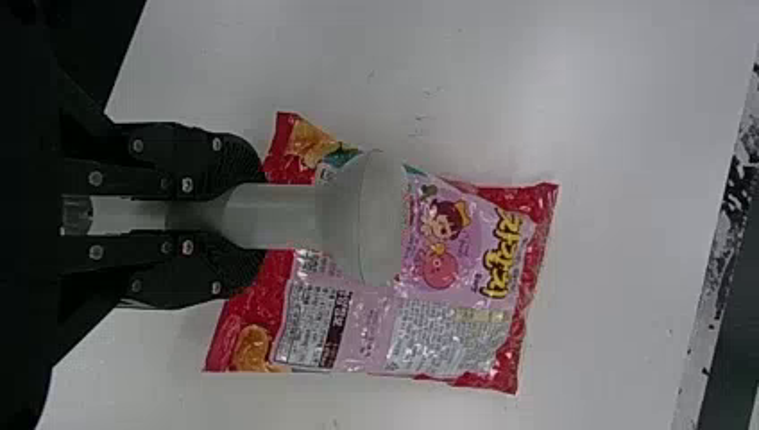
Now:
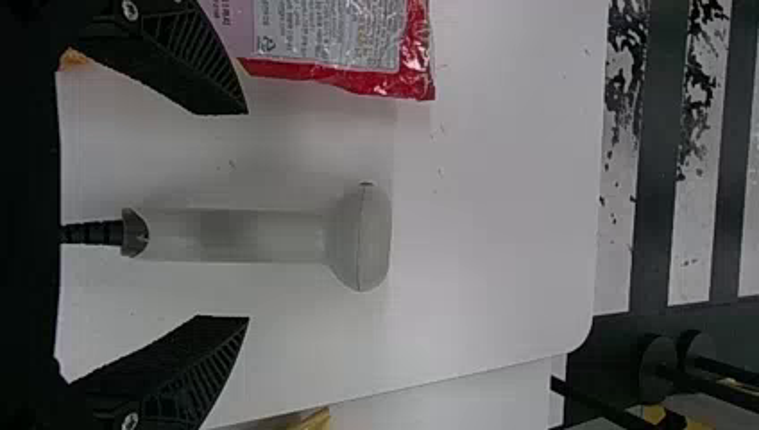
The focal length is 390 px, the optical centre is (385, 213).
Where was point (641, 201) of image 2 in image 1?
[716, 376]
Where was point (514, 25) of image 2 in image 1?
[603, 309]
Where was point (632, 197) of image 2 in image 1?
[705, 370]
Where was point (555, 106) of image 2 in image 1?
[628, 383]
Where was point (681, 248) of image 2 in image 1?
out of view
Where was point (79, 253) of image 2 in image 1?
out of view
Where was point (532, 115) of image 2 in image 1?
[603, 390]
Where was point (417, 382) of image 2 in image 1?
out of view
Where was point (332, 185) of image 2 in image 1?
out of view
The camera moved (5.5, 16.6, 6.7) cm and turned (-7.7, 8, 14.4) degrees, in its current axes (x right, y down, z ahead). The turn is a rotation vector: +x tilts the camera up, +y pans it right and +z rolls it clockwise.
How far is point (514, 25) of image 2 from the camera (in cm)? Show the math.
Match in image 1: (603, 309)
Lens distortion: small
Corrected for the turn = (603, 309) rotated by (7.7, -8, -14.4) degrees = (543, 205)
Disparity in y = 205 - 25 = 180 px
Pixels from centre = 205 - 213 = -8 px
Depth = (focal length * move down - pixels from centre * move ahead) / disparity = (390 * 16.6 - (-8) * 6.7) / 180 = (6474 - (-53.6)) / 180 = 6527.6 / 180 = 36.3 cm
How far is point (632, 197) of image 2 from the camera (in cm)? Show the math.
Match in image 1: (705, 370)
Lens distortion: small
Corrected for the turn = (705, 370) rotated by (7.7, -8, -14.4) degrees = (634, 234)
Disparity in y = 234 - 197 = 37 px
Pixels from centre = 234 - 213 = 21 px
Depth = (focal length * move down - pixels from centre * move ahead) / disparity = (390 * 16.6 - 21 * 6.7) / 37 = (6474 - 140.7) / 37 = 6333.3 / 37 = 171.2 cm
